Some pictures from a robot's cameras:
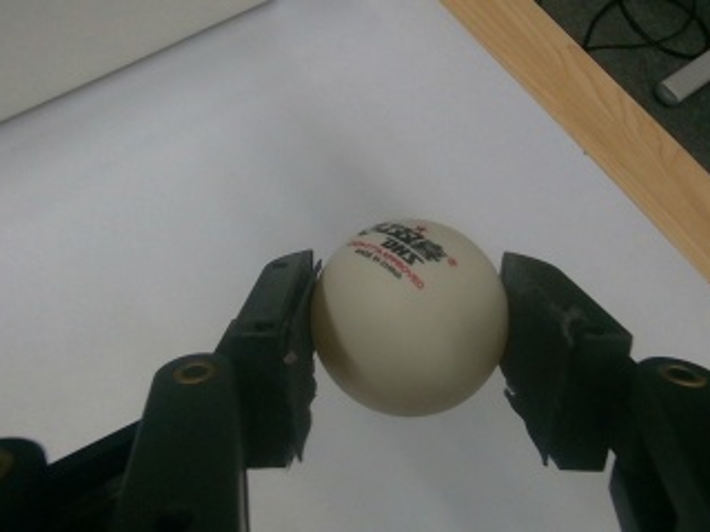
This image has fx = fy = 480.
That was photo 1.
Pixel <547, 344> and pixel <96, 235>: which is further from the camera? Pixel <96, 235>.
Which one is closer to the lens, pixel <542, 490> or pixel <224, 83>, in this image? Pixel <542, 490>.
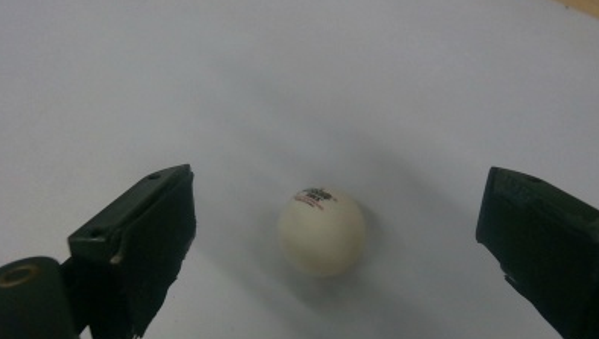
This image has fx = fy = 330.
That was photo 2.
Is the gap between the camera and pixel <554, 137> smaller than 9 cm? No.
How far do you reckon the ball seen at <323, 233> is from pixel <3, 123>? 20.0 cm.
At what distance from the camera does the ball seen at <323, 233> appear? 13.6 cm.
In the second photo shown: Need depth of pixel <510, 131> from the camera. 19.9 cm.
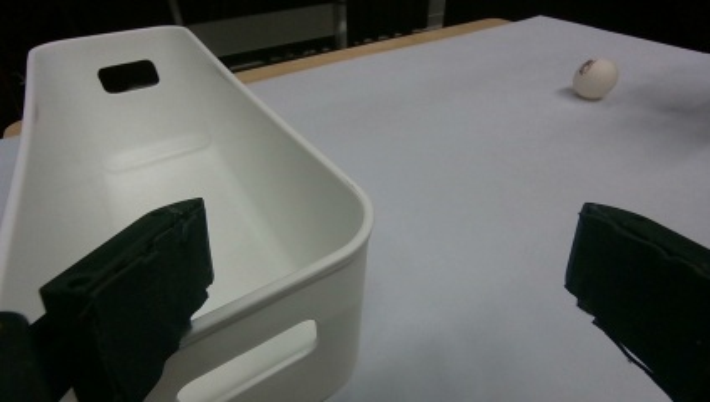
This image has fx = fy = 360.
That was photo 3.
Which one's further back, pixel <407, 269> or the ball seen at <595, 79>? The ball seen at <595, 79>.
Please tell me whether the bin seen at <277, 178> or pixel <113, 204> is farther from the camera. Pixel <113, 204>.
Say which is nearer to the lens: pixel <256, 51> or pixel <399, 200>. Pixel <399, 200>.
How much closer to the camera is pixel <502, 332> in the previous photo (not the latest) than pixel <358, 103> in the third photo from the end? 17.0 cm.
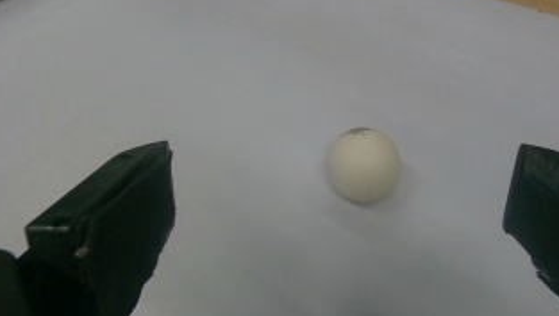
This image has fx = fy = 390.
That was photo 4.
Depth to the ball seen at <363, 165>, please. 19.7 cm.
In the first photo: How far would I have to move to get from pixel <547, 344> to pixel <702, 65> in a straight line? 154.5 cm.
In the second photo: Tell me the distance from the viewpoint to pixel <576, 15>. 23.5 cm.
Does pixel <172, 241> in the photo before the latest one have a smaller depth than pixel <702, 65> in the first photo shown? Yes.
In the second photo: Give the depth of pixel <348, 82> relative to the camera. 21.0 cm.
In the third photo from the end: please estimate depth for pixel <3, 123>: 19.5 cm.
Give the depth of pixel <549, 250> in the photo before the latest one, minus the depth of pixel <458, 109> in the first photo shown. -11.4 cm.
